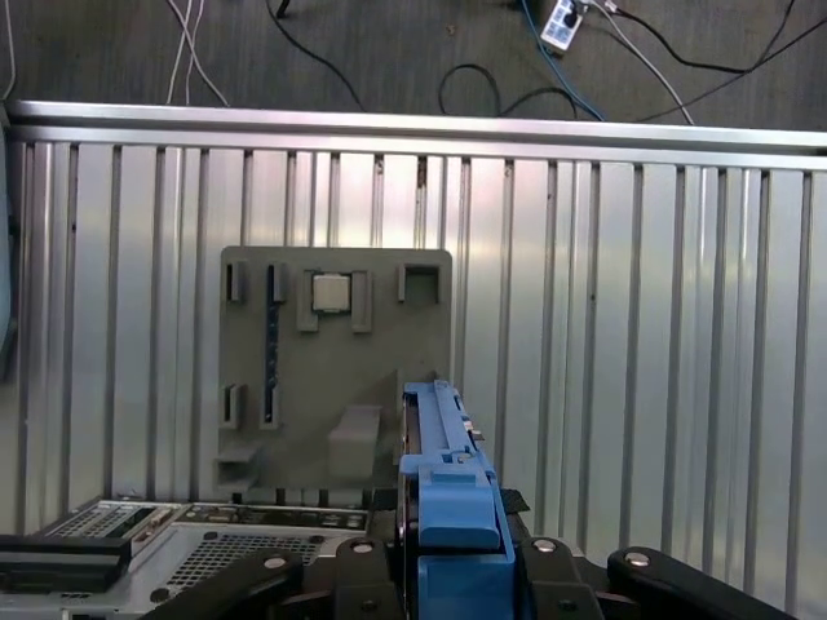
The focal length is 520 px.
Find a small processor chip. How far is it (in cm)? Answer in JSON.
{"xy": [331, 293], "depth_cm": 45.0}
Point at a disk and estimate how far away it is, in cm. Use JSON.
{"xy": [447, 496], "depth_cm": 12.2}
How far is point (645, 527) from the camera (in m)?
0.47
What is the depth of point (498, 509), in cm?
12.6
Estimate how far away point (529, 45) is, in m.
1.31
